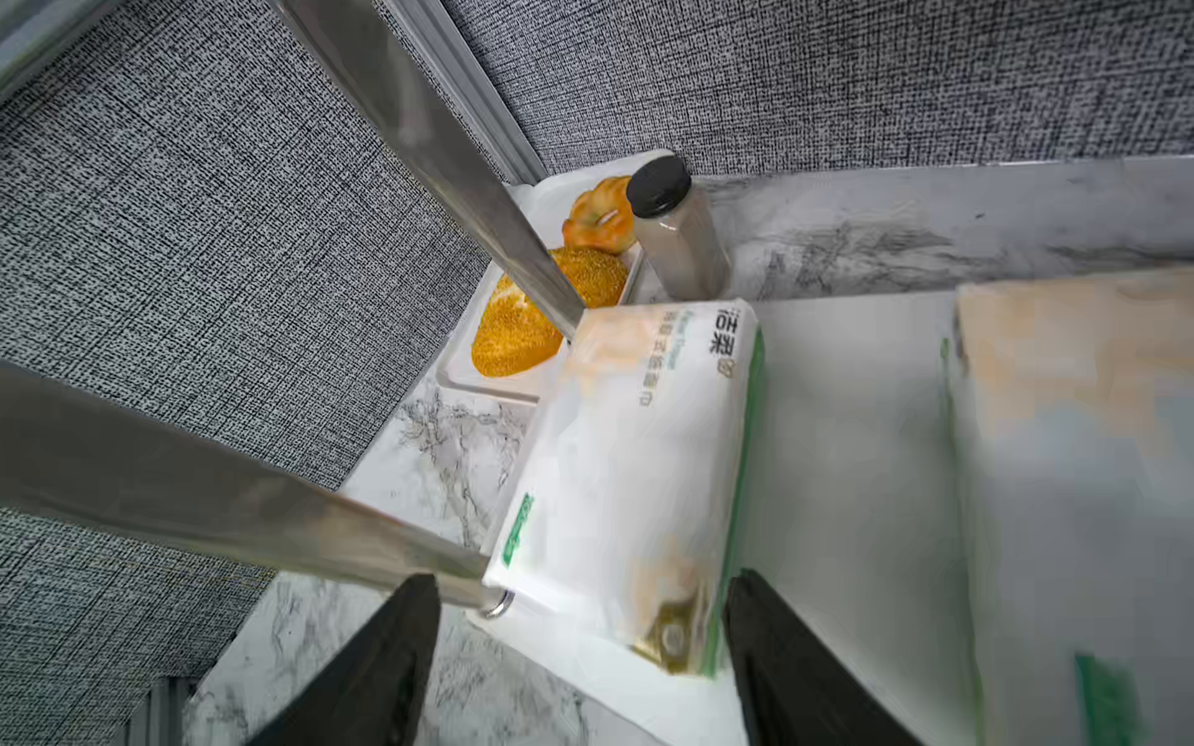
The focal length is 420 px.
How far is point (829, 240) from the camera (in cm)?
31.8
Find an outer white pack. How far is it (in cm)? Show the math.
Position in the image: (615, 532)
Opposite edges: (597, 633), (647, 306)
Span in the image = √((647 - 597)² + (633 - 306)²) = 331 px
True span ≈ 12.9 cm
Depth = focal length · true span / span in the image = 420 · 12.9 / 331 = 16.4 cm
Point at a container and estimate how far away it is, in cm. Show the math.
Position in the image: (673, 224)
Opposite edges: (640, 244), (711, 219)
Span in the image = √((711 - 640)² + (244 - 219)²) = 75 px
True span ≈ 5.3 cm
Depth = focal length · true span / span in the image = 420 · 5.3 / 75 = 29.7 cm
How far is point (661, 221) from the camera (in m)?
0.288
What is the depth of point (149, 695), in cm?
46.3
